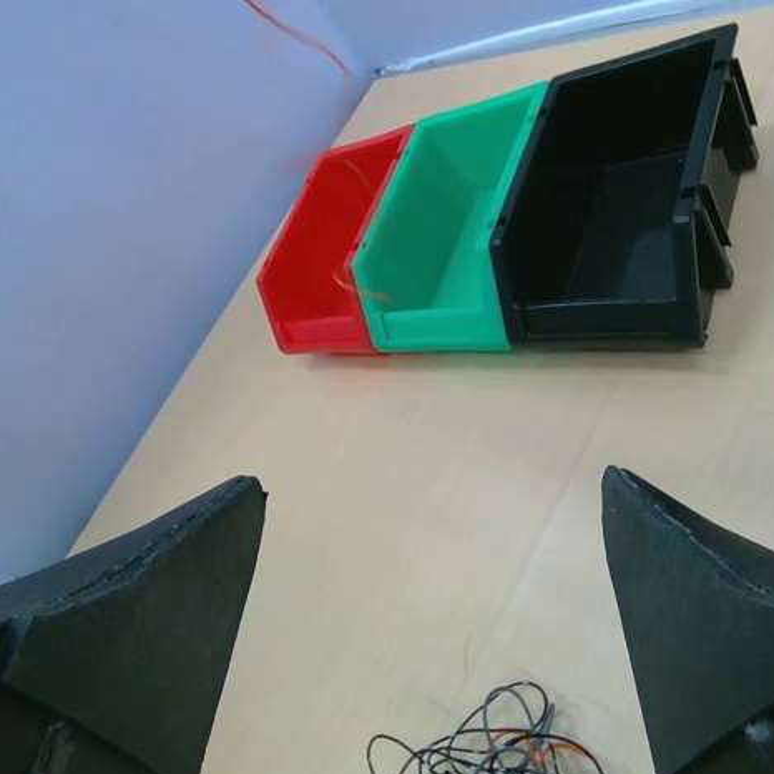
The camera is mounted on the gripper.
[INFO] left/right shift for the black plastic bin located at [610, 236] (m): 0.11 right
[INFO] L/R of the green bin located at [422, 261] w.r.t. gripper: left
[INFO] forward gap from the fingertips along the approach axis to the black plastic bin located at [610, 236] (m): 0.28
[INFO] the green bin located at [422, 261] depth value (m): 0.50
